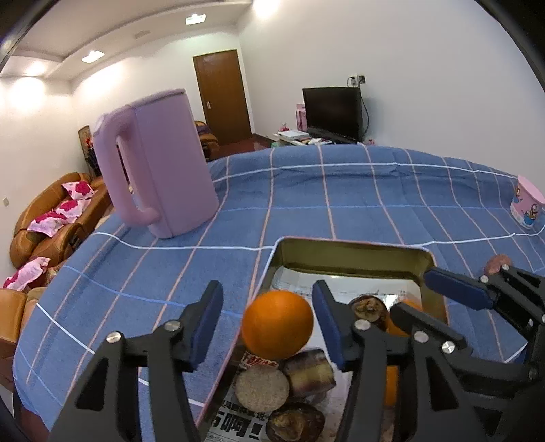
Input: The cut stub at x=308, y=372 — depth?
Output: About 10.6 centimetres.
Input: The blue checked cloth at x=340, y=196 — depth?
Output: About 31.4 centimetres.
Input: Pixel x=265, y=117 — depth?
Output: About 326.5 centimetres.
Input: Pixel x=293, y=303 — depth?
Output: About 9.9 centimetres.
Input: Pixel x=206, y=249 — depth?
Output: About 26.2 centimetres.
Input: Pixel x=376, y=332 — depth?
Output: About 6.8 centimetres.
